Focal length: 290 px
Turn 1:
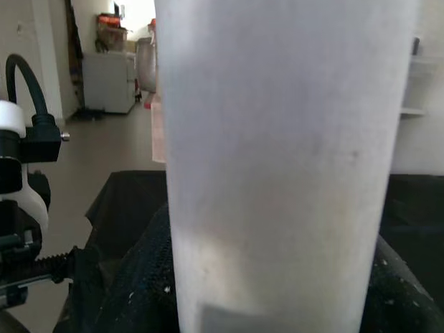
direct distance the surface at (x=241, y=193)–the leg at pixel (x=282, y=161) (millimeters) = 10
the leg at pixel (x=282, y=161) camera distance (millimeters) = 54
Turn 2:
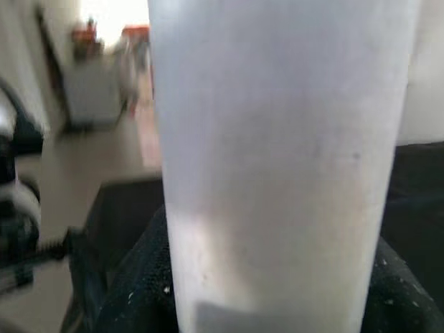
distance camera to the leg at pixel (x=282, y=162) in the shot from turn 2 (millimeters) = 53
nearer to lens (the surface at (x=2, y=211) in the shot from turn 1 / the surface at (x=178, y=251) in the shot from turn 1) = surface at (x=178, y=251) in the shot from turn 1
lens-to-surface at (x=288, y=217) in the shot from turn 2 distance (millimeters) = 55
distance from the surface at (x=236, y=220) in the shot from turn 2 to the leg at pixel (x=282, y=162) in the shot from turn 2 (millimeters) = 14
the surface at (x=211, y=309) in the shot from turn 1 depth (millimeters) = 57
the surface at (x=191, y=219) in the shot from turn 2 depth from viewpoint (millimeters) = 57
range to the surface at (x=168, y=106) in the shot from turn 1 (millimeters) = 60
